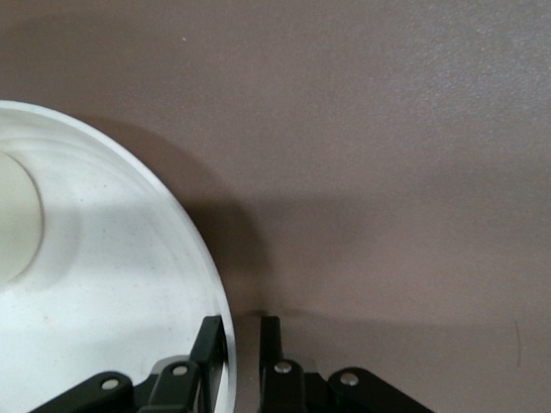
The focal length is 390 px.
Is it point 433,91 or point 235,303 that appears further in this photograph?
point 235,303

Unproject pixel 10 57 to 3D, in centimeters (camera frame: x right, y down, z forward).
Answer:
(-11.9, -6.7, 16.9)

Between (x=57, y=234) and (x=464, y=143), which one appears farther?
(x=57, y=234)

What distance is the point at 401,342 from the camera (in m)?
0.157

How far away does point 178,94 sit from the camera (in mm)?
158

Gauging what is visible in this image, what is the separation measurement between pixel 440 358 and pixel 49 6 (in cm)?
21.8

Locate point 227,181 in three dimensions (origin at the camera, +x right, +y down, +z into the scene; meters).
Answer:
(-0.020, -0.010, 0.160)

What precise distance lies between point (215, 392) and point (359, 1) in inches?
5.95

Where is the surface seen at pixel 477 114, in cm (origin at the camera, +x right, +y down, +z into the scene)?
(7.3, -3.3, 14.1)

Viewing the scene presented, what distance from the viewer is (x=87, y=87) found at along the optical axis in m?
0.165

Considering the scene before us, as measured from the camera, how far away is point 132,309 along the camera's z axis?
0.168 meters

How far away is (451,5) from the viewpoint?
137 millimetres

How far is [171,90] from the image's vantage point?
15.9 cm

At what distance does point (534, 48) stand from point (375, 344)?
0.405 feet

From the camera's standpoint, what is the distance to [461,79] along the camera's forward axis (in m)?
0.140

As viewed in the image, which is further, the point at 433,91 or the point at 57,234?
the point at 57,234

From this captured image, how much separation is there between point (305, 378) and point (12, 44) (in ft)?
0.602

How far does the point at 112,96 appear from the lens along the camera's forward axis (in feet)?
0.536

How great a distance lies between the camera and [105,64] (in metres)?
0.162

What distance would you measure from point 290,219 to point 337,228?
0.019 m

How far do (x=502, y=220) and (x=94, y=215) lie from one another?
16.1 cm
